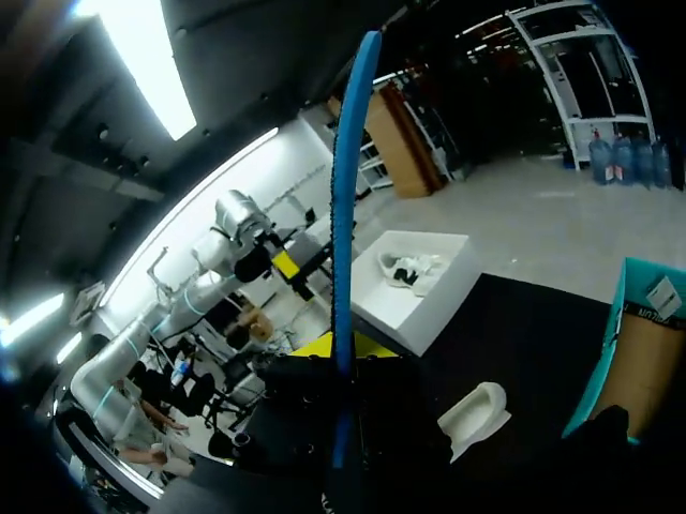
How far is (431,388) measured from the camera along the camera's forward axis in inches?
16.25

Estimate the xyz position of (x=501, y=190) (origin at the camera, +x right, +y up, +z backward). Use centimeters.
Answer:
(182.2, 73.0, -212.2)

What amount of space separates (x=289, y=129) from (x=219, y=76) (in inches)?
94.66

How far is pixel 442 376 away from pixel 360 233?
3.37 m

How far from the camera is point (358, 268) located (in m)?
0.81

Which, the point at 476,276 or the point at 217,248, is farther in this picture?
the point at 476,276

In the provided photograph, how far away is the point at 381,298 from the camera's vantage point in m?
0.79

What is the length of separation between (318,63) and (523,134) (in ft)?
12.67

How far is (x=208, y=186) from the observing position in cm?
403.9

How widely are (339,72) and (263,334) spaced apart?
15.998ft

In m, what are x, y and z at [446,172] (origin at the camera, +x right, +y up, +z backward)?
(1.573, 1.236, -3.121)

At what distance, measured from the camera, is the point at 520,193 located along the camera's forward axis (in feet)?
6.04

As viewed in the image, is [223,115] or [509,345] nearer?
[509,345]

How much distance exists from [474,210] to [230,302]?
14.529 ft

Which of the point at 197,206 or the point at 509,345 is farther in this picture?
the point at 197,206

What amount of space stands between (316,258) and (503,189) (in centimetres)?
223.9

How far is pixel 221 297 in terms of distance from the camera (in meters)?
0.59

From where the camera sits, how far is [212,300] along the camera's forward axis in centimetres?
58.2

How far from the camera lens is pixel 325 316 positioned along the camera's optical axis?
95.42 inches

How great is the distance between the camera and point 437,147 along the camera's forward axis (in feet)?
9.78

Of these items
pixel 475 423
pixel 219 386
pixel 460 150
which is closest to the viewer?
pixel 475 423

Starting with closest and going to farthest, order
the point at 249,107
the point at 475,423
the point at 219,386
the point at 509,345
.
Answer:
the point at 475,423 → the point at 509,345 → the point at 219,386 → the point at 249,107

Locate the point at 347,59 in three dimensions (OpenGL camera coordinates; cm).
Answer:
(5.6, 361.0, -310.2)
